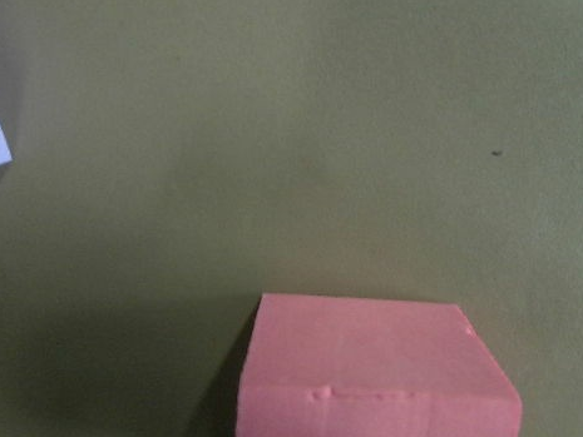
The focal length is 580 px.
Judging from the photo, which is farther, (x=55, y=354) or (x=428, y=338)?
(x=55, y=354)

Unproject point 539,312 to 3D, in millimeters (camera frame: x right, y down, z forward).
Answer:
(80, 30, 184)

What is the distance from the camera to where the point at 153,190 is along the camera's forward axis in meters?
0.18

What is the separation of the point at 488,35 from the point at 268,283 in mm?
101

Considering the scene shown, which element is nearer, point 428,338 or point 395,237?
point 428,338

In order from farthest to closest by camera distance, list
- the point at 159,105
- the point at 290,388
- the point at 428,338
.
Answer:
the point at 159,105
the point at 428,338
the point at 290,388

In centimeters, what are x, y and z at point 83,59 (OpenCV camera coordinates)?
(-6.2, -4.8, 17.4)

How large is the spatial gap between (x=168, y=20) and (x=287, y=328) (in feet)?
0.31

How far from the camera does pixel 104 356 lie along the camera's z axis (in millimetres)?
192

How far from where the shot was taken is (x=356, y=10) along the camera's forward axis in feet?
0.55

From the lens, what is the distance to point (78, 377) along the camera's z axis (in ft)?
0.64

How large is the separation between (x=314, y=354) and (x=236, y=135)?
71 millimetres

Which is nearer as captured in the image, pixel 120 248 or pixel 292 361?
pixel 292 361

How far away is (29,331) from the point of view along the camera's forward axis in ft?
0.63

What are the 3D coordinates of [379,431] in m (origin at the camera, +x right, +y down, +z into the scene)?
(0.019, 0.046, 0.128)

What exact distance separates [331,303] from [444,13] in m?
0.09

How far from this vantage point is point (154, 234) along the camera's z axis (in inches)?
7.22

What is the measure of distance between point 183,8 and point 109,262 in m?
0.08

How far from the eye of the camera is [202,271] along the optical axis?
0.18 meters

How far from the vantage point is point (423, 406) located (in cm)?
12.7

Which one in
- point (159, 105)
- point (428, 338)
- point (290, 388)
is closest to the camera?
point (290, 388)

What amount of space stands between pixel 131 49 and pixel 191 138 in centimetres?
3.1

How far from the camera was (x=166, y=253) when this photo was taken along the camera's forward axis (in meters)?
0.18
